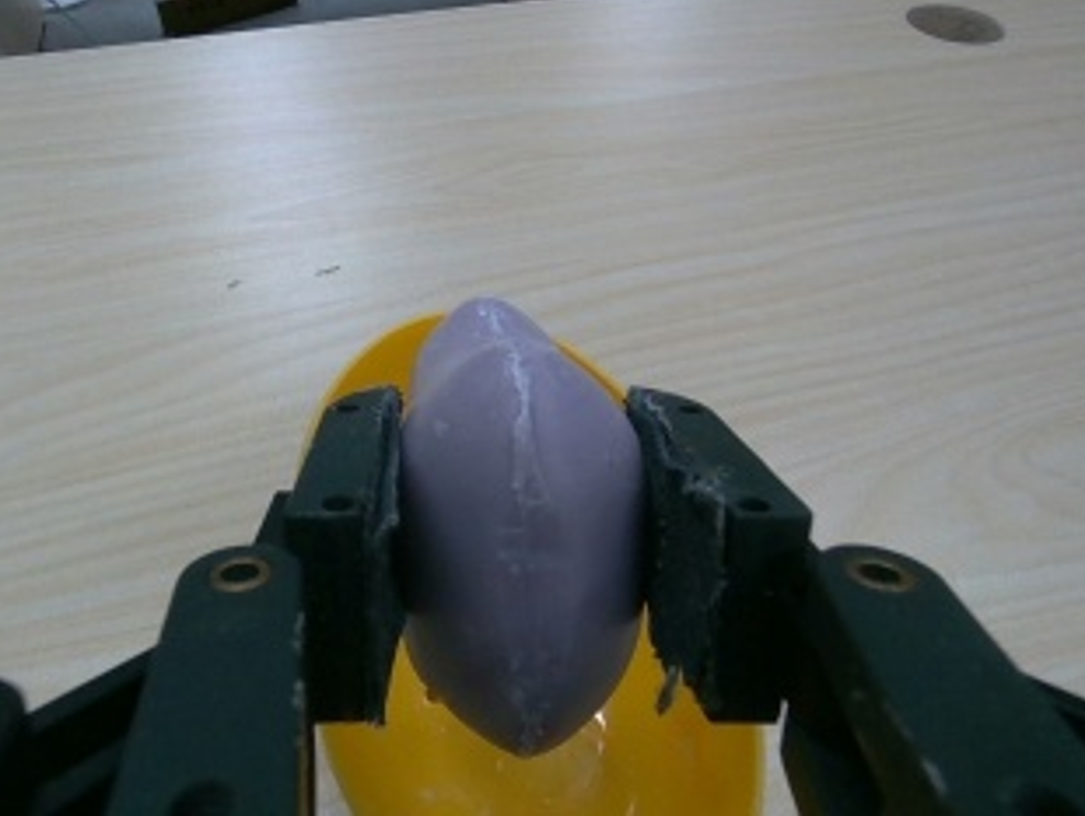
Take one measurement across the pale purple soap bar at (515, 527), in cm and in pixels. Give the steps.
Actual span ≈ 2.6 cm
Edges: (407, 527), (638, 527)
Span in pixels = 638 − 407 = 231 px
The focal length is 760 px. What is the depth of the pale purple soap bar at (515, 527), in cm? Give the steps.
Depth = focal length × actual span / span in pixels = 760 × 2.6 / 231 = 8.6 cm
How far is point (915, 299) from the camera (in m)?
0.270
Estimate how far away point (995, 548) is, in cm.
20.3
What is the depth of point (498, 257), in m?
0.279
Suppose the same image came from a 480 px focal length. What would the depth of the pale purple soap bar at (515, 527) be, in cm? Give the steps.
Depth = focal length × actual span / span in pixels = 480 × 2.6 / 231 = 5.4 cm
